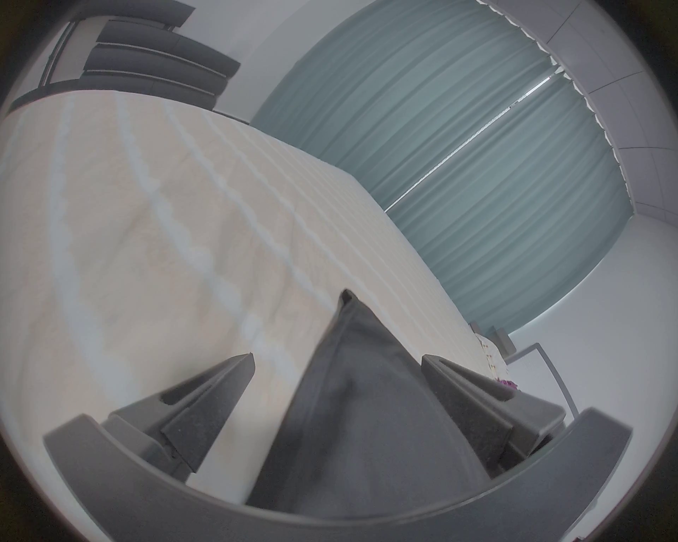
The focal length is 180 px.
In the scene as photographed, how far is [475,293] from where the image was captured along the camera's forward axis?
1371mm

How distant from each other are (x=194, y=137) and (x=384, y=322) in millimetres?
357

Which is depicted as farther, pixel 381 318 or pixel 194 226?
pixel 381 318

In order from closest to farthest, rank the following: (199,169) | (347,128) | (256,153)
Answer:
(199,169) → (256,153) → (347,128)

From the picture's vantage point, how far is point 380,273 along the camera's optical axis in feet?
1.118

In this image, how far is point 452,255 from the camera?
4.356ft

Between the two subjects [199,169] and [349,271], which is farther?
[349,271]

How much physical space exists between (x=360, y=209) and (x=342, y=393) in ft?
1.807

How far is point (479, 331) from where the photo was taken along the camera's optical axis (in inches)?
56.91

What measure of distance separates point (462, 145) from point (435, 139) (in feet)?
0.682

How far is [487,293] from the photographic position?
1332 millimetres

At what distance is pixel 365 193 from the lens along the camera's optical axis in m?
1.014

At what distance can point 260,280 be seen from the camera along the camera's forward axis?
0.135 metres

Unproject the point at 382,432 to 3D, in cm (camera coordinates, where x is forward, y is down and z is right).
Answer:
(11.3, 12.7, 3.5)

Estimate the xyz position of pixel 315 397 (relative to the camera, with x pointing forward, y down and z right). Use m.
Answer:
(0.102, 0.080, -0.014)

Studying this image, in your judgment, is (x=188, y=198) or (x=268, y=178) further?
(x=268, y=178)

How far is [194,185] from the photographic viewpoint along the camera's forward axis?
133 millimetres

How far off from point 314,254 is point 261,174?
0.494ft

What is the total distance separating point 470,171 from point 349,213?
1.276 m

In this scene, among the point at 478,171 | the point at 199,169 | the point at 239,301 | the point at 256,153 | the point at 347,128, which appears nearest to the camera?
the point at 239,301

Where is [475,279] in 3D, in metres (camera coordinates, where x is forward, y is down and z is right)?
(1.328, 0.076, 1.154)

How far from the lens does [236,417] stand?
70mm

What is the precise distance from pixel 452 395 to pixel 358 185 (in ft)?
3.715
